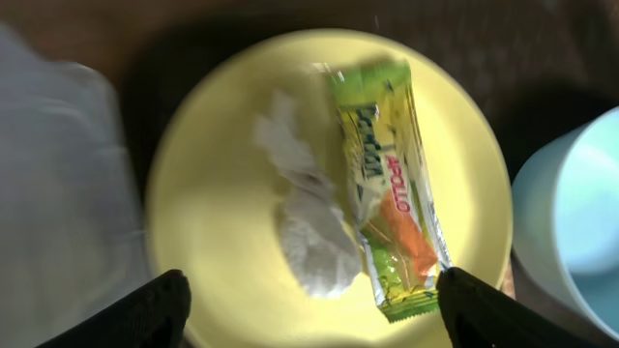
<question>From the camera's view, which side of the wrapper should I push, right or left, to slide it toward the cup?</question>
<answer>left</answer>
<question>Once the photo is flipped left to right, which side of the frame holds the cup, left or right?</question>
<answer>left</answer>
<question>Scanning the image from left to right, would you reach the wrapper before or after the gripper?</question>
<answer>after</answer>
